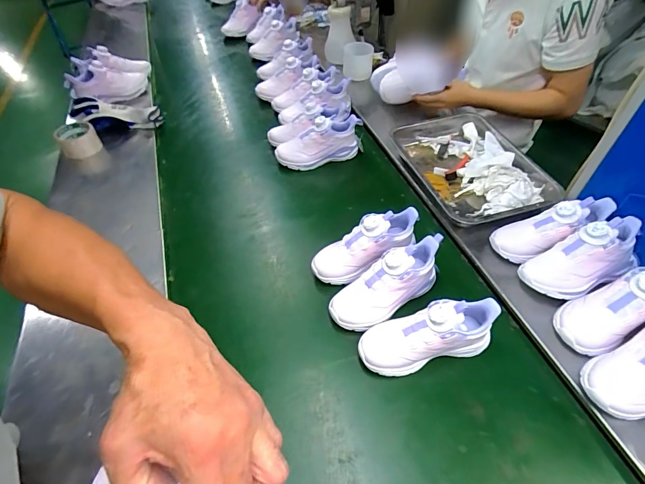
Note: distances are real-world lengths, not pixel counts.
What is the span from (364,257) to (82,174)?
800 mm

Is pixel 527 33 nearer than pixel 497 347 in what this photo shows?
No

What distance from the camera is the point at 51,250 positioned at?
0.999ft

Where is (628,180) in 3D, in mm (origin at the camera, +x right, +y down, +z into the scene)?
(519, -105, 619)

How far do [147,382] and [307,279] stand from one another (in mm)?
489

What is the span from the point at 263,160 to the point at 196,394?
2.871 ft

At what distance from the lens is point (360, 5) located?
43.59 inches

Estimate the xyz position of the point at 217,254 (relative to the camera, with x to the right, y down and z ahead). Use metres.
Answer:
(-0.226, 0.027, 0.783)

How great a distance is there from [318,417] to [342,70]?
1099mm

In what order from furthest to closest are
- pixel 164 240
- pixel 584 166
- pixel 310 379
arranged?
pixel 164 240 > pixel 584 166 > pixel 310 379

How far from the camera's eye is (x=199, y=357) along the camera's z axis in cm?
26.2

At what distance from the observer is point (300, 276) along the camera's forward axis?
28.72 inches

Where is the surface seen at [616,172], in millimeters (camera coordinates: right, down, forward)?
(510, -121, 632)

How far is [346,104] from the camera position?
1.004 metres

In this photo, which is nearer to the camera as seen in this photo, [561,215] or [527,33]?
[561,215]

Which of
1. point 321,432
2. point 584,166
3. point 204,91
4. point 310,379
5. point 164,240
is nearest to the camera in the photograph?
point 321,432

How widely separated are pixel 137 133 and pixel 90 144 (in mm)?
126

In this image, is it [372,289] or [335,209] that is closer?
[372,289]

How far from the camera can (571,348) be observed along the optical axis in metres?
0.573

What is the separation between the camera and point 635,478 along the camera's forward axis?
480 mm

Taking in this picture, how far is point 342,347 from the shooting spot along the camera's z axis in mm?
628

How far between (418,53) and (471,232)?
788 millimetres

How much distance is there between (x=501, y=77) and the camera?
0.918 metres
